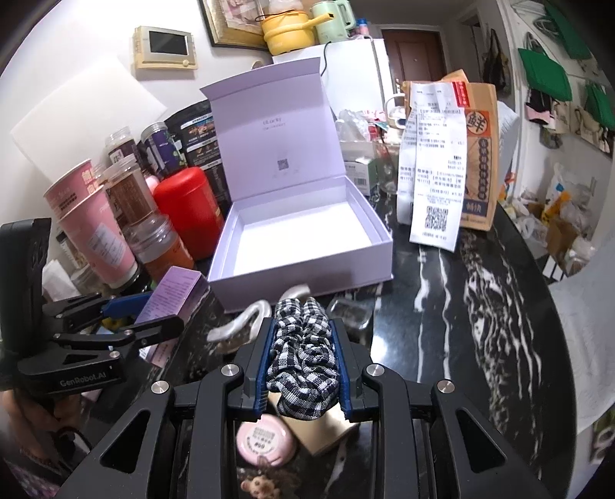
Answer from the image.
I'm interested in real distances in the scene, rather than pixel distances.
If I drew a straight line from the point at (181, 272) to the point at (104, 305), how long would it be? No need to be exact. Say it as you would aloud.
Nine centimetres
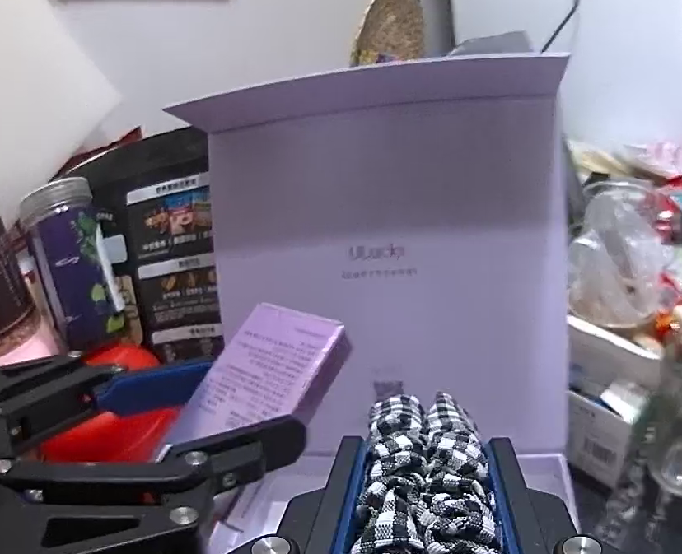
If I drew a straight line from the point at (113, 313) to the point at (340, 239), how long would it be? No need to be exact. Say it as you would aloud.
Seventeen centimetres
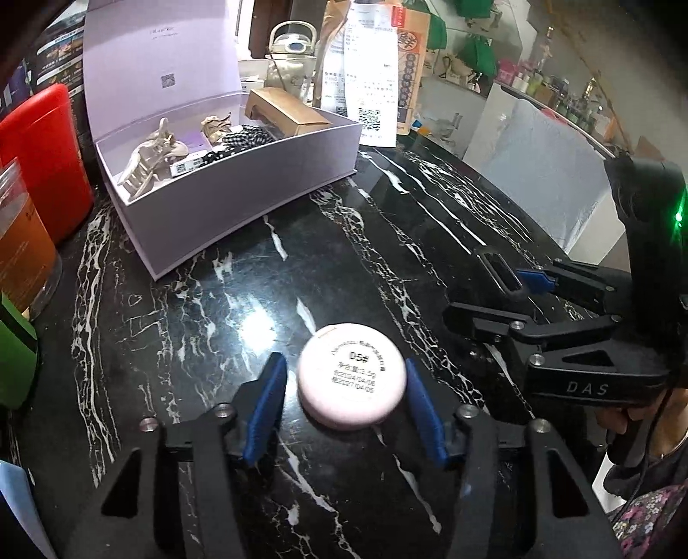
If I drew a straight line from the point at (184, 465) to the point at (474, 308), how long would it be? No need to be exact. Say it as you would aloud.
Seventeen centimetres
